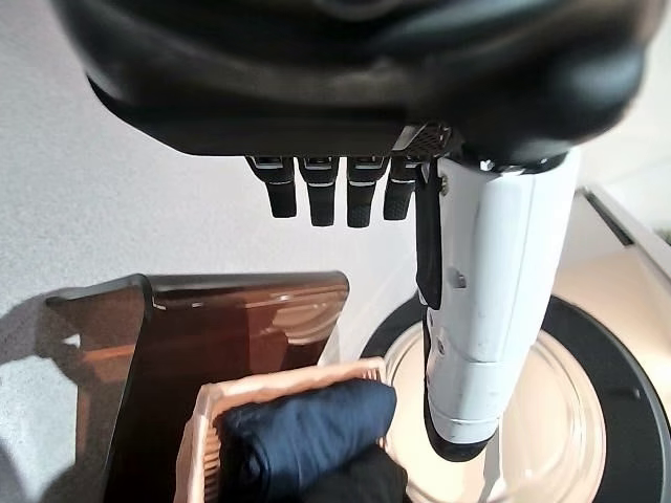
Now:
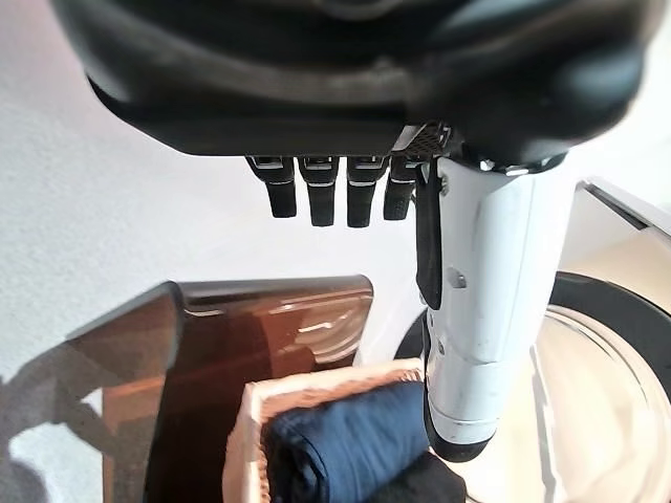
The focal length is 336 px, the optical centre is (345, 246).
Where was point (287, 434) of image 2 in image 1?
[238, 428]
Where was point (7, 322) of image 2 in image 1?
out of view
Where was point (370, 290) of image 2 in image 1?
[345, 287]
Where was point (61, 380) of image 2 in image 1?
[40, 341]
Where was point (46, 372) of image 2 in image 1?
[26, 332]
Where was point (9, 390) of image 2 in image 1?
out of view
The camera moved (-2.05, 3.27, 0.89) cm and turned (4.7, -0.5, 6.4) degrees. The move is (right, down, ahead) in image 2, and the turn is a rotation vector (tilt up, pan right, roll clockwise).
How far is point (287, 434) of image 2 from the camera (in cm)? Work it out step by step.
In image 1: (238, 428)
Lens distortion: small
Corrected for the turn = (238, 428) rotated by (-4.7, 0.5, -6.4) degrees = (259, 476)
Disparity in y = 476 - 434 = 42 px
Pixels from centre = 476 - 246 = 230 px
Depth = (focal length × move down - pixels from centre × move ahead) / disparity = (336 × 3.27 - 230 × 0.89) / 42 = (1098.72 - 204.7) / 42 = 894.02 / 42 = 21.3 cm
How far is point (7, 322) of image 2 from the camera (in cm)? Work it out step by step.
In image 1: out of view, so can't triangulate
Estimated depth ≈ 38.4 cm
